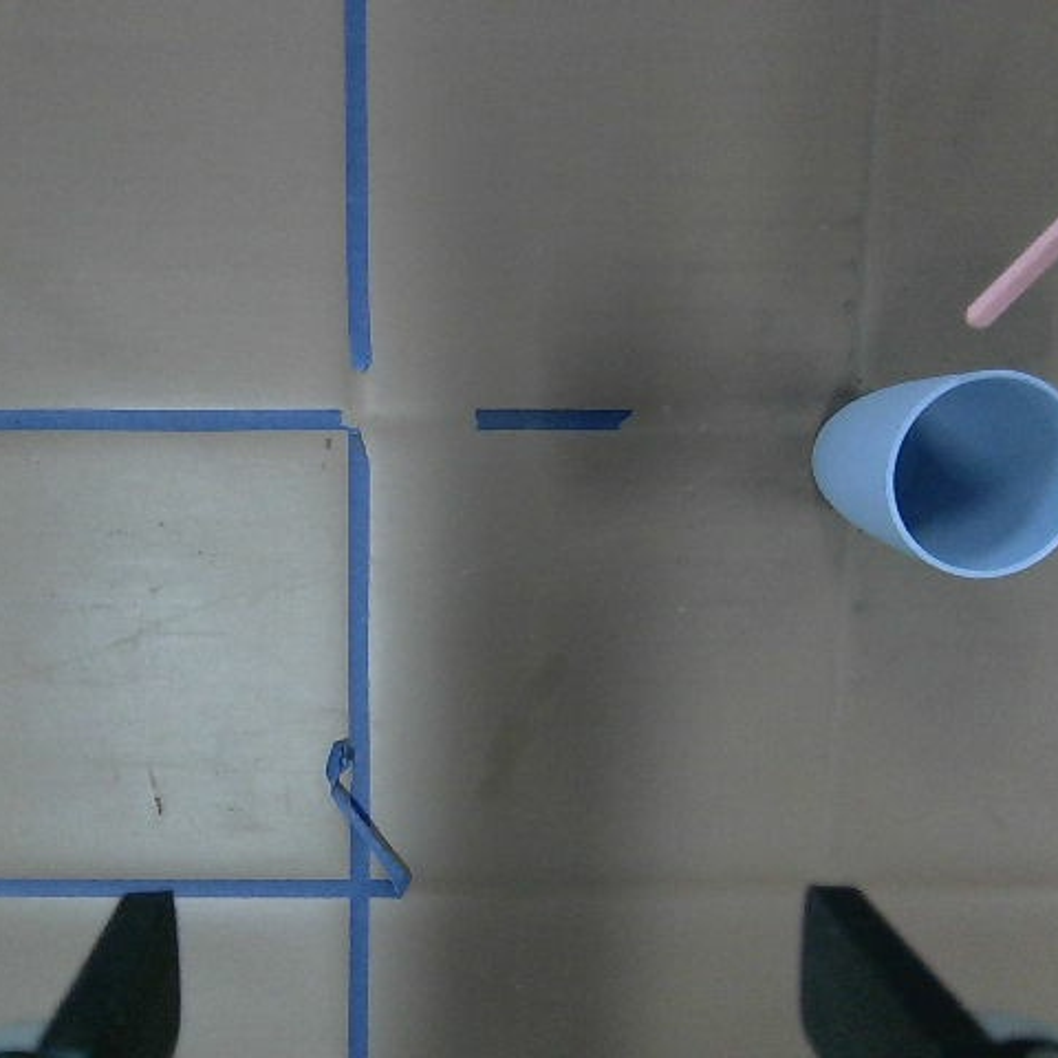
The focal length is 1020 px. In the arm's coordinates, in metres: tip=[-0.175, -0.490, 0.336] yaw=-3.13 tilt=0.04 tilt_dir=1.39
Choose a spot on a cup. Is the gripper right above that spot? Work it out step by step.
Cup: at (962, 468)
Spot straight below the gripper: (446, 552)
Error right in the picture ≈ 0.229 m
Error up in the picture ≈ 0.041 m
Picture right, in the arm's axes = (cos(yaw), sin(yaw)) = (cos(-3.13), sin(-3.13)) = (-1.000, -0.012)
Picture up, in the arm's axes = (-sin(yaw), cos(yaw)) = (0.012, -1.000)
Move = error right · picture right + error up · picture up = 0.229 · (-1.000, -0.012) + 0.041 · (0.012, -1.000) = (-0.229, -0.044) m
New position = tip + move = (-0.175, -0.490) + (-0.229, -0.044) = (-0.404, -0.534) m
Distance to move = √((-0.229)² + (-0.044)²) = 0.233 m
Lined up (within 0.02 m)? 0.233 ≥ 0.02, so no
